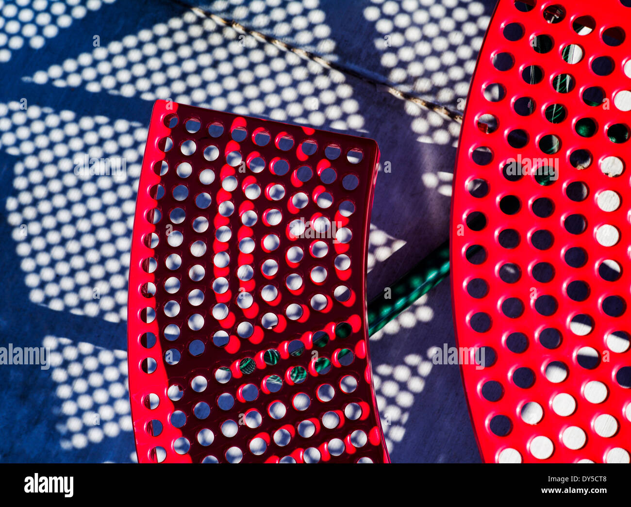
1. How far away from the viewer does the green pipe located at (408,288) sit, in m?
About 0.919 meters.
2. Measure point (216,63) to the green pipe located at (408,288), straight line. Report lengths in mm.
It's about 473 millimeters.
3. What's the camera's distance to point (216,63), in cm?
About 101.0 centimeters.
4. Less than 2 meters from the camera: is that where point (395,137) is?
Yes.
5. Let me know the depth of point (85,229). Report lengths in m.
I'd say 1.003 meters.
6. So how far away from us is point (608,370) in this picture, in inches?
24.5 inches or so.
